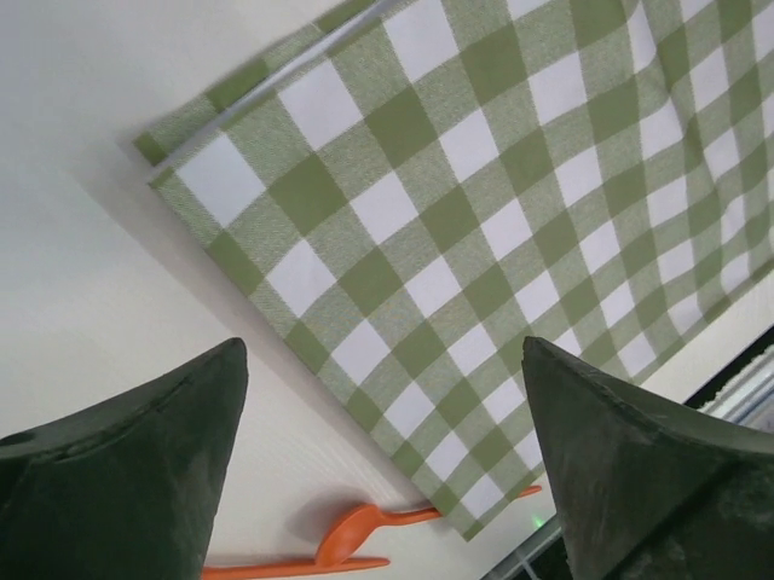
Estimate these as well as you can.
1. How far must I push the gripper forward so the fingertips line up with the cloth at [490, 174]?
The cloth at [490, 174] lies ahead of the gripper tips, along the gripper axis, by 10.3cm.
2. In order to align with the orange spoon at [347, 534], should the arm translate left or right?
Measured against the claw, the orange spoon at [347, 534] lies left.
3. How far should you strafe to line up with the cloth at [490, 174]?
Measured left/right from the fingertips, the cloth at [490, 174] sits 5.0cm to the right.
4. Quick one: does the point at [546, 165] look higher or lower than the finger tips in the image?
In the image, the point at [546, 165] appears higher than the finger tips.
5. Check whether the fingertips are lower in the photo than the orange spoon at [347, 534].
No.
